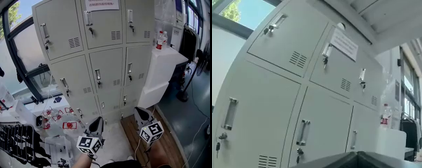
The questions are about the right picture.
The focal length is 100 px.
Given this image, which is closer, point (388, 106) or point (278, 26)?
point (278, 26)

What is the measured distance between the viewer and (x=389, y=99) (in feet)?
3.002

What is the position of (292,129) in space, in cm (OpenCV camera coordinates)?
(-11.0, 17.9, 42.4)

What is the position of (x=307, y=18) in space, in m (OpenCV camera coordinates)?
(-0.074, -0.366, 0.590)

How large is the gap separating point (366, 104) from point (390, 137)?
351mm

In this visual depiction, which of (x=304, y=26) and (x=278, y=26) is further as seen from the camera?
(x=304, y=26)

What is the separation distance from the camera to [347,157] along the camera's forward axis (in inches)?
3.30

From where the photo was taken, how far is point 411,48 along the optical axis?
10.727ft

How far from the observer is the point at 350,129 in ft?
1.768

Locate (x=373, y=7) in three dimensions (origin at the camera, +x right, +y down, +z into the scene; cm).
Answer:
(71.1, -118.2, 127.4)

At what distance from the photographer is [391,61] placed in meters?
1.931

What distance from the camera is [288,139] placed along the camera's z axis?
0.405m

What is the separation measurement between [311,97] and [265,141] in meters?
0.260

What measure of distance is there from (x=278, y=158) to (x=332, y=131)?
0.270 m

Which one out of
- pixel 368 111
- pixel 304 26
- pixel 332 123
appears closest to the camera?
pixel 332 123

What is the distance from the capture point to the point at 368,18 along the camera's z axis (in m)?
1.475

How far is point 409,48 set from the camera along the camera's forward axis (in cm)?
320.5

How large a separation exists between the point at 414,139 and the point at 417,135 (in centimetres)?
10.6

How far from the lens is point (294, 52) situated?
514mm

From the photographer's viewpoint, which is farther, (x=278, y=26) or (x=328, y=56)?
(x=328, y=56)

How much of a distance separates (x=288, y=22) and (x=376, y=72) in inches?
27.73

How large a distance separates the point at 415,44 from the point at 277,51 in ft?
16.868

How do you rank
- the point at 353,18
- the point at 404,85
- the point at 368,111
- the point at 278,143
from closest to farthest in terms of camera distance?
the point at 278,143
the point at 368,111
the point at 353,18
the point at 404,85
